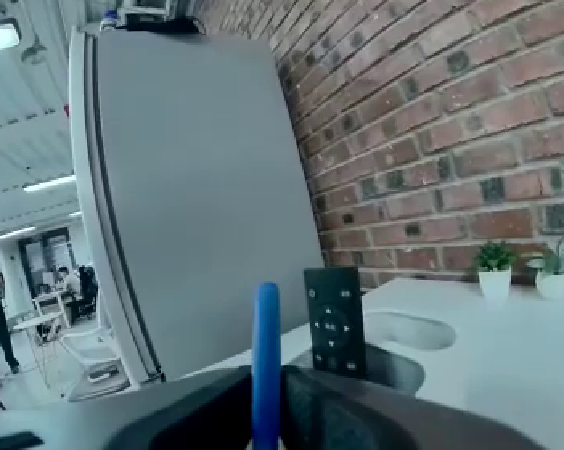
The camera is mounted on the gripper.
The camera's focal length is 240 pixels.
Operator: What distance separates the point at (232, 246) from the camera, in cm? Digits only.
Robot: 55.2
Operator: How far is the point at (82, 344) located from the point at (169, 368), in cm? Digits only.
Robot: 144.3
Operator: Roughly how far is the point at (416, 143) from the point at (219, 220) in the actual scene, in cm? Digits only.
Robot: 46.0
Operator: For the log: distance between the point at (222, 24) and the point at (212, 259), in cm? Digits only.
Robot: 127.2
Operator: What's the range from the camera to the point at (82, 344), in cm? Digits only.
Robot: 122.4
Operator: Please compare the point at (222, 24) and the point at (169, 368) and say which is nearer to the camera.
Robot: point at (169, 368)
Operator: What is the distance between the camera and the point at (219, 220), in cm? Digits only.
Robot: 54.3
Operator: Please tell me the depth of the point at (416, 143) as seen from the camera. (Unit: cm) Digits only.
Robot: 46.7
